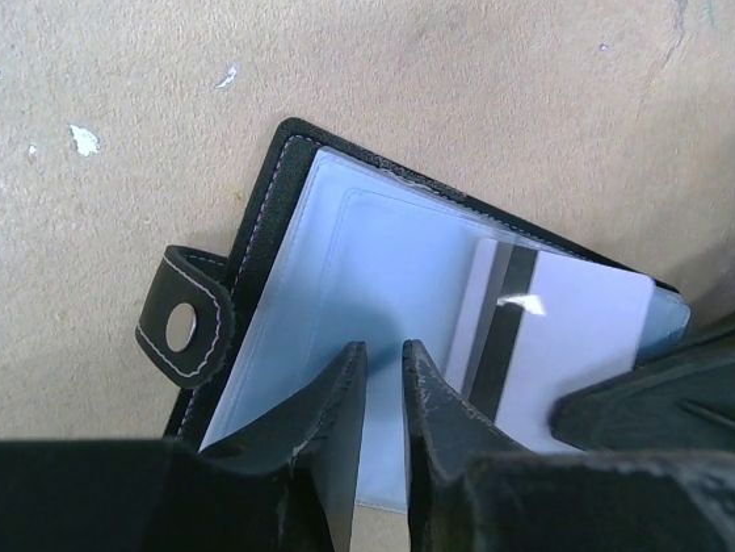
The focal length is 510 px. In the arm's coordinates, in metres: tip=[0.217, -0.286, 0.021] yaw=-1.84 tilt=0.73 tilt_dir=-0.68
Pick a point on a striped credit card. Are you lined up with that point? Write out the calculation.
Striped credit card: at (551, 321)
Going straight down, the gripper lands at: (379, 348)
Error right in the picture ≈ 0.051 m
Error up in the picture ≈ 0.007 m
Picture right, in the arm's axes = (cos(yaw), sin(yaw)) = (cos(-1.84), sin(-1.84)) = (-0.266, -0.964)
Picture up, in the arm's axes = (-sin(yaw), cos(yaw)) = (0.964, -0.266)
Move = error right × picture right + error up × picture up = 0.051 × (-0.266, -0.964) + 0.007 × (0.964, -0.266) = (-0.007, -0.051) m
Target = tip + move = (0.217, -0.286) + (-0.007, -0.051) = (0.210, -0.337) m
Distance to move = √((-0.007)² + (-0.051)²) = 0.051 m
Lined up (within 0.02 m)? 0.051 ≥ 0.02, so no
